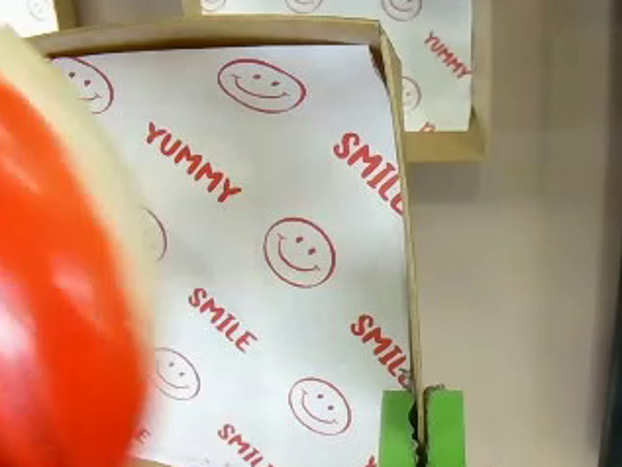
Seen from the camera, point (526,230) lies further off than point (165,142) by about 18.7 centimetres.
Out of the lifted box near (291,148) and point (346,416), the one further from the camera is point (346,416).
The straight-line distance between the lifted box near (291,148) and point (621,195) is 22.9 centimetres.
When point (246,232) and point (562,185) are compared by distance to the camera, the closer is point (246,232).
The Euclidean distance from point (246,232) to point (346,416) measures 5.3 centimetres.
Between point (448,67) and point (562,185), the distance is 7.9 centimetres.
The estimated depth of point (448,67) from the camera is 31.0 centimetres.
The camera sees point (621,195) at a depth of 31.6 centimetres.
